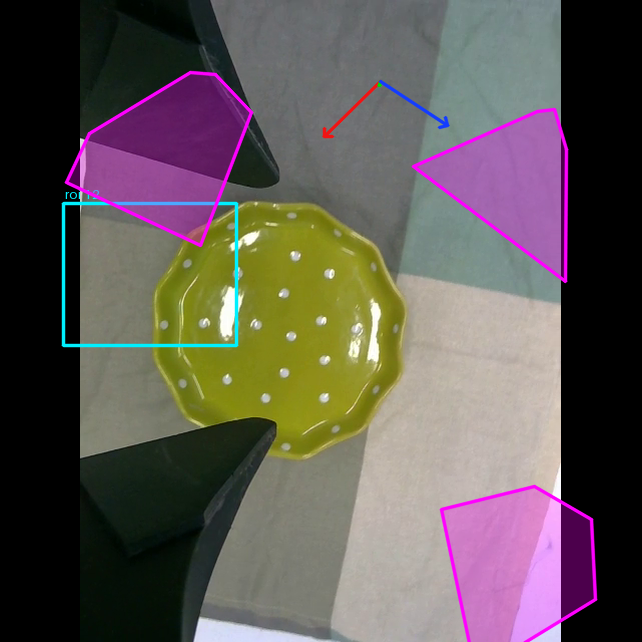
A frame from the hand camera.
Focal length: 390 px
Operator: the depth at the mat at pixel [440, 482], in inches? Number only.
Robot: 12.4
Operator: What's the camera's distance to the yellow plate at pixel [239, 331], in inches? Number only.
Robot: 12.1
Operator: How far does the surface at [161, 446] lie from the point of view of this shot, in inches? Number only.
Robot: 4.6
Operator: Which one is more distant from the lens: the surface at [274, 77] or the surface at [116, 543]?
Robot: surface at [274, 77]
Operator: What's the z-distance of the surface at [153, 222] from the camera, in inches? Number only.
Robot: 12.0
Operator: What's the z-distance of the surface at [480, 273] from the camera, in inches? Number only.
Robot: 11.6
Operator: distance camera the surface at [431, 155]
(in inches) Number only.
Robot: 11.3
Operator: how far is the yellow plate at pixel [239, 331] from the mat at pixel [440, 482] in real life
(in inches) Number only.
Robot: 7.9
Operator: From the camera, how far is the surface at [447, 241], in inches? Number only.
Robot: 11.6
